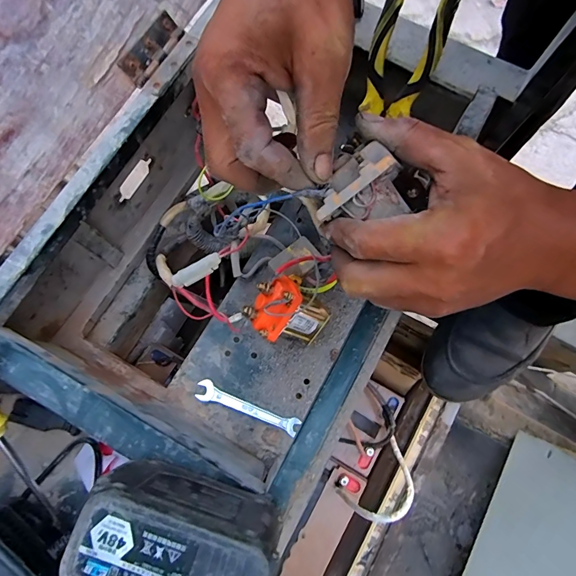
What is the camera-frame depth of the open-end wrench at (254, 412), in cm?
40.6
